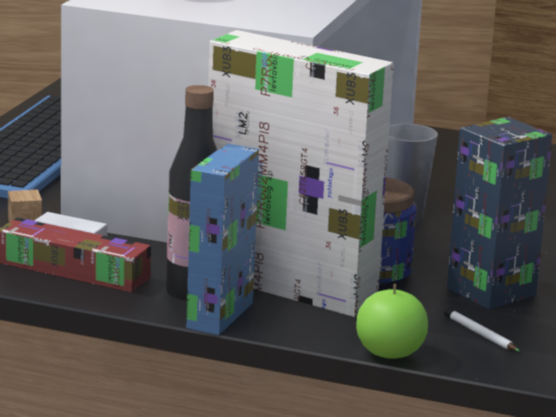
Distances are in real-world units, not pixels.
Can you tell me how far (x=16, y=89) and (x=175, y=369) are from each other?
141.1 cm

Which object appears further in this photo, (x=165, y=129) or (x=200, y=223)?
(x=165, y=129)

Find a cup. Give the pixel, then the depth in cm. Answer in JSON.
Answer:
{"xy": [412, 159], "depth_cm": 228.5}

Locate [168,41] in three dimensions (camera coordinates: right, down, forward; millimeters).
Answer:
(-123, -187, 2153)

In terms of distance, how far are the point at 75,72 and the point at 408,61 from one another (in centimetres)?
58.0

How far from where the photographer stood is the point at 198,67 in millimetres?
2152

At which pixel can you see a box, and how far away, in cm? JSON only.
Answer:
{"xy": [308, 162], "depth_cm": 203.5}

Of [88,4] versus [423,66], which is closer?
[88,4]

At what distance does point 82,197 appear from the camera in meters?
2.253

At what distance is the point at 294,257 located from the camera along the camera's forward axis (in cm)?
208.1

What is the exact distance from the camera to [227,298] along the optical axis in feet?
6.594

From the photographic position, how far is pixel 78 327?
2059 millimetres

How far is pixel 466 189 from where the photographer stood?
2.088 meters

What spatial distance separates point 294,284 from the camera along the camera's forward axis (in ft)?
6.862

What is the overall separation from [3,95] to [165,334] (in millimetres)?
3077

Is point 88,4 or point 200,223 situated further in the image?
point 88,4

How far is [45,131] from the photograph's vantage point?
2535 mm

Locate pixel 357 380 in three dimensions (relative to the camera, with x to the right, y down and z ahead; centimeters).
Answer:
(8.1, 17.6, 197.1)

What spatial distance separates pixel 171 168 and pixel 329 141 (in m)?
0.175
